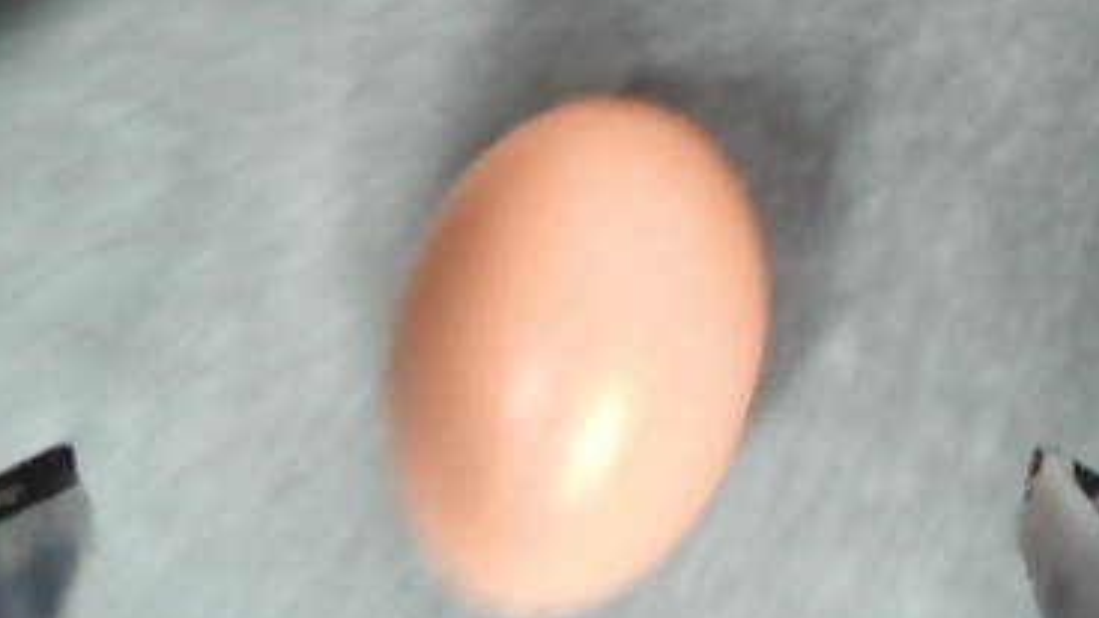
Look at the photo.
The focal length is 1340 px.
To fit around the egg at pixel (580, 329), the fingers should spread 0.04 metres.
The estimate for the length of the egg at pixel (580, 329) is 0.06 metres.
